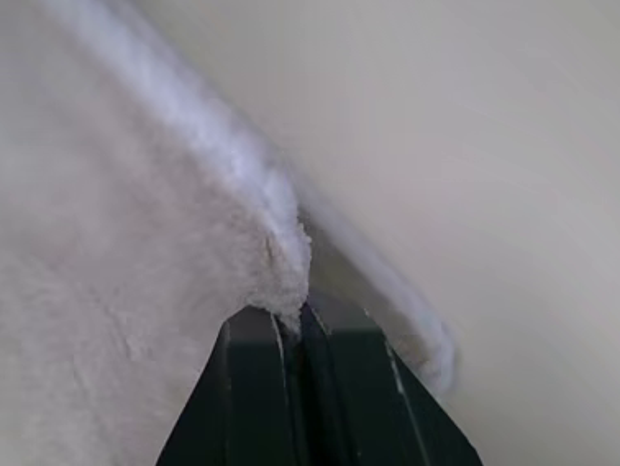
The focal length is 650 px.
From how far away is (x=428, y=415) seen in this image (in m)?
0.069

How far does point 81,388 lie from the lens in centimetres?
11.9

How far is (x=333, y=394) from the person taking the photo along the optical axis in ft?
0.224

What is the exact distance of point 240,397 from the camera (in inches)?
2.63

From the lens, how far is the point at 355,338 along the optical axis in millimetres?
76

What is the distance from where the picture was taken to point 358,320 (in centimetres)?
8.0

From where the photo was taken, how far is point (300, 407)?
0.072 meters
